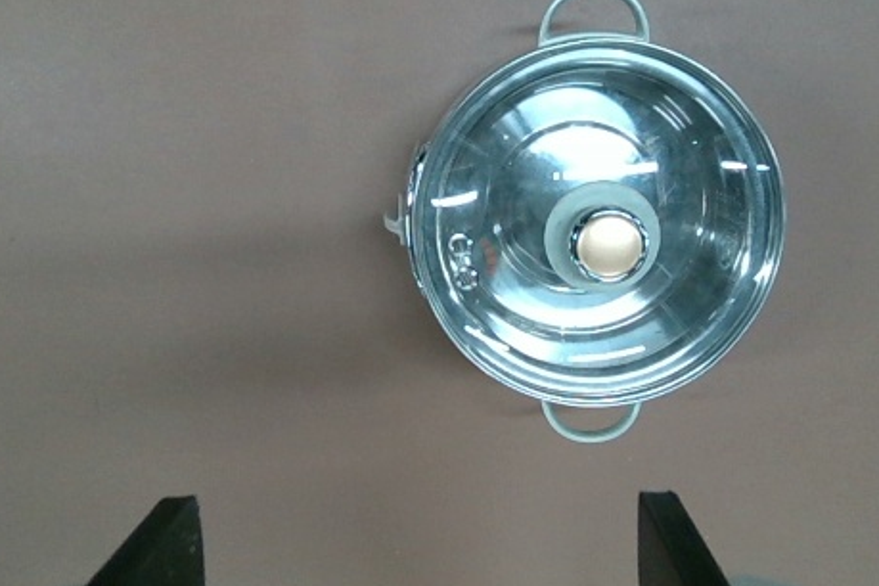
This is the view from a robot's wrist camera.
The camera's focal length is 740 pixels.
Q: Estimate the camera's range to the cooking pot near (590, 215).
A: Around 43.3 centimeters.
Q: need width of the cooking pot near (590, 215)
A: Around 23.8 centimeters.
